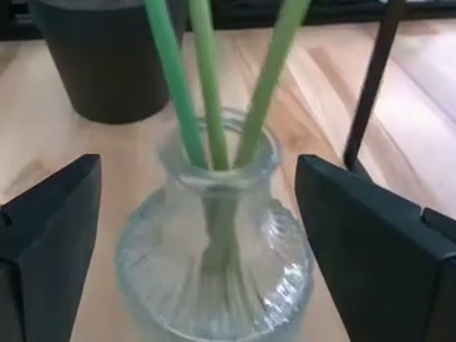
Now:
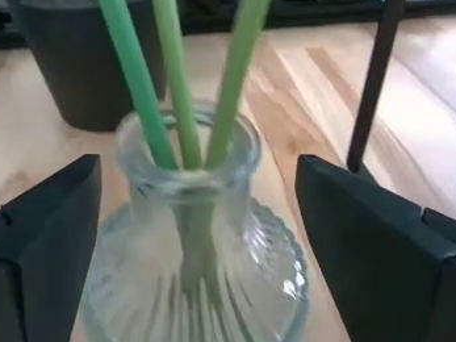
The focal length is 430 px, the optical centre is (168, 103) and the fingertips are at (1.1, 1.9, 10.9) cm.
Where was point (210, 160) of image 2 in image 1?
[237, 162]
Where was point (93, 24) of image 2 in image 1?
[111, 25]
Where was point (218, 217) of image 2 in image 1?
[241, 211]
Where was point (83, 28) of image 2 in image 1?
[100, 27]
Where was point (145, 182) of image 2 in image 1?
[180, 177]
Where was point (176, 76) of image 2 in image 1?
[211, 90]
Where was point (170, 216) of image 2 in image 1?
[199, 207]
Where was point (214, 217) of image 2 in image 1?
[238, 210]
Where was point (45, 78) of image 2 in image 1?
[59, 71]
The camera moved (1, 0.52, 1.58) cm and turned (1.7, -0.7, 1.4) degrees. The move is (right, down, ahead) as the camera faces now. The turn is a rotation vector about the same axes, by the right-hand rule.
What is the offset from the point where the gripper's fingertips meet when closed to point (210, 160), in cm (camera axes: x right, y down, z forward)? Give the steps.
Match in image 1: (237, 162)
Lens distortion: small
With the camera's turn undone = (237, 162) rotated by (-1.7, 0.7, -1.4) degrees = (244, 173)
Shift in x = 244 - 210 = 34 px
Pixels from centre = 244 - 168 = 76 px
Depth = (focal length * move right - pixels from centre * move ahead) / shift = (430 * 1 - 76 * 1.58) / 34 = (430 - 120.08) / 34 = 309.92 / 34 = 9.1 cm
Right of the camera = (x - centre x) * depth / focal length = (210 - 168) * 9.1 / 430 = 0.9 cm
Down from the camera = (y - centre y) * depth / focal length = (160 - 103) * 9.1 / 430 = 1.2 cm
Offset = (right, down, depth) - fingertips = (0.9, 1.2, 9.1) - (1.1, 1.9, 10.9) = (-0.2, -0.7, -1.8) cm
Between the fingers? maybe
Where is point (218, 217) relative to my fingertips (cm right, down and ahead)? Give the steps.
Match in image 1: (241, 211)
Lens distortion: small
With the camera's turn undone = (241, 211) rotated by (-1.7, 0.7, -1.4) degrees = (250, 223)
Shift in x = 250 - 218 = 32 px
Pixels from centre = 250 - 168 = 82 px
Depth = (focal length * move right - pixels from centre * move ahead) / shift = (430 * 1 - 82 * 1.58) / 32 = (430 - 129.56) / 32 = 300.44 / 32 = 9.4 cm
Right of the camera = (x - centre x) * depth / focal length = (218 - 168) * 9.4 / 430 = 1.1 cm
Down from the camera = (y - centre y) * depth / focal length = (217 - 103) * 9.4 / 430 = 2.5 cm
Offset = (right, down, depth) - fingertips = (1.1, 2.5, 9.4) - (1.1, 1.9, 10.9) = (0.0, 0.6, -1.5) cm
Between the fingers? yes
